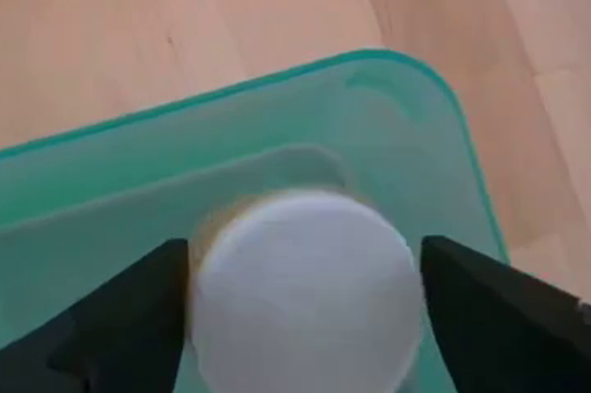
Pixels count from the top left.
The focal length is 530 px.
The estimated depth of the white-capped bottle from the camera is 3.7 inches.
